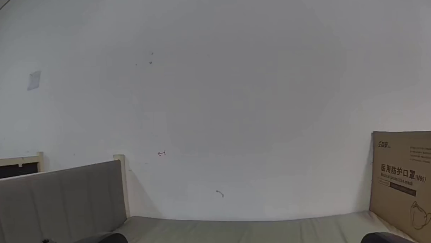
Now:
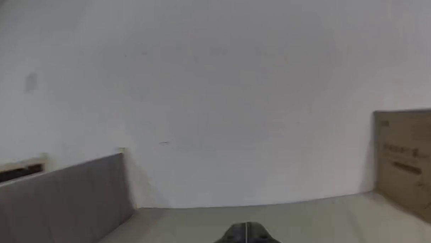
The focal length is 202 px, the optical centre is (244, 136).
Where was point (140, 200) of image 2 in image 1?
[133, 209]
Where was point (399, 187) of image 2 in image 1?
[394, 208]
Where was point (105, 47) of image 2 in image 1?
[109, 51]
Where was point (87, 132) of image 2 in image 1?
[85, 135]
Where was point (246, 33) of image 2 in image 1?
[250, 49]
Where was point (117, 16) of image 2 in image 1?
[124, 22]
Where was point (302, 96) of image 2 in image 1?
[301, 114]
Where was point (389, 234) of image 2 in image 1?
out of view
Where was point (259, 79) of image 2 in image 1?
[259, 96]
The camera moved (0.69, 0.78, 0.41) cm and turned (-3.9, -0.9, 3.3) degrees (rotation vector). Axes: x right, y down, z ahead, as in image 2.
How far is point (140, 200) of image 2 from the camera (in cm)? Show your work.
Same point in image 1: (133, 209)
Lens distortion: too large to triangulate
Depth ≈ 113.1 cm
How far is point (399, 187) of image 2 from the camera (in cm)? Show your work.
Same point in image 1: (394, 208)
Lens distortion: too large to triangulate
Depth ≈ 82.1 cm
